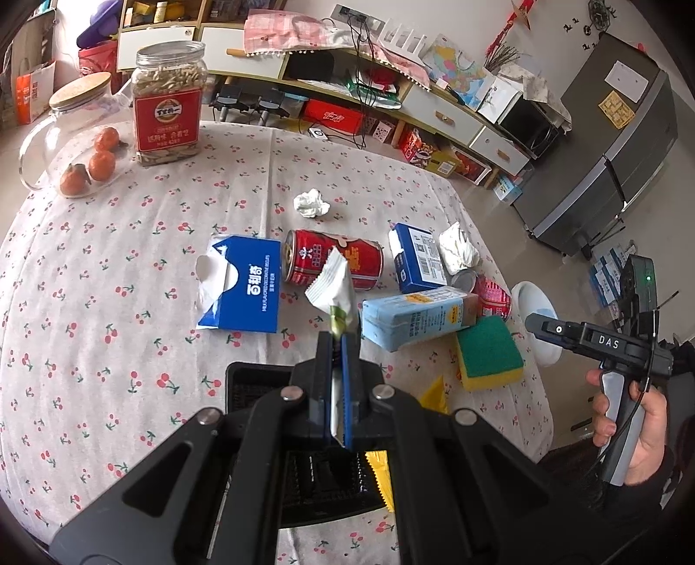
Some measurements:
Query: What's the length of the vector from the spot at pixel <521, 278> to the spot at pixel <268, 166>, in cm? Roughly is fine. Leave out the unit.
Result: 129
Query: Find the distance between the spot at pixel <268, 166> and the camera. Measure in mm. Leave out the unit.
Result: 327
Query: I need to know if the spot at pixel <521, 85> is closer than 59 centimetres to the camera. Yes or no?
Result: no
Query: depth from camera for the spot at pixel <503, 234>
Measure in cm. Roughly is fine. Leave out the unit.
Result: 126
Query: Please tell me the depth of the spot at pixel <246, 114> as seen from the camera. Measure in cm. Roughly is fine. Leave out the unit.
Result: 98
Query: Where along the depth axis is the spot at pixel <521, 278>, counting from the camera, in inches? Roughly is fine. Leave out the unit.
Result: 43
